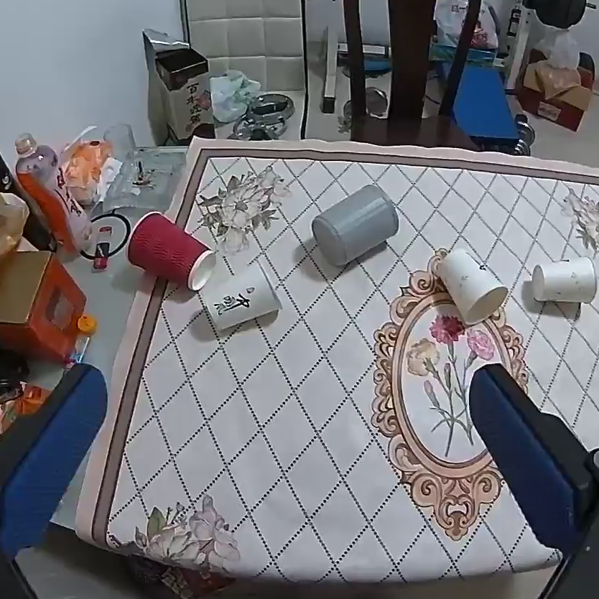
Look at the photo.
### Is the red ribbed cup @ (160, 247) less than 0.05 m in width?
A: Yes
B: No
B

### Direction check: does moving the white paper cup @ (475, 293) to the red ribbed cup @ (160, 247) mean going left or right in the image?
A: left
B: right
A

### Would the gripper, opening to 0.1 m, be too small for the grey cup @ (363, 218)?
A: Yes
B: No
B

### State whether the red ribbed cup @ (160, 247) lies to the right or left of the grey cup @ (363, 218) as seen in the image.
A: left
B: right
A

